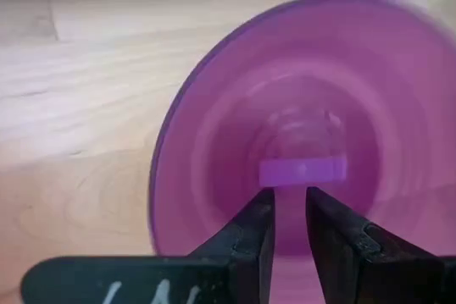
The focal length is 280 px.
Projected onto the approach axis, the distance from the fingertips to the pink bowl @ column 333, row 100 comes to 3 centimeters.
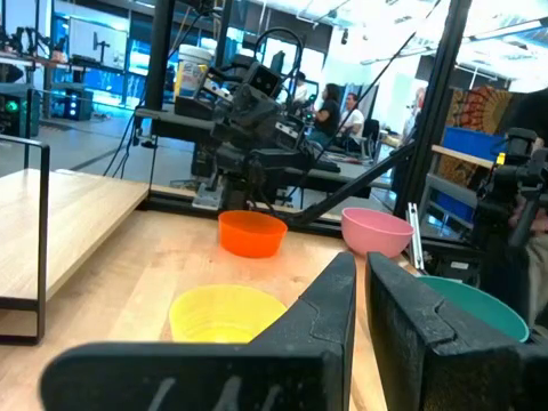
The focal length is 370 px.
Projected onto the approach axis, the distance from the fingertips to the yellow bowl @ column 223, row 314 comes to 24 centimeters.
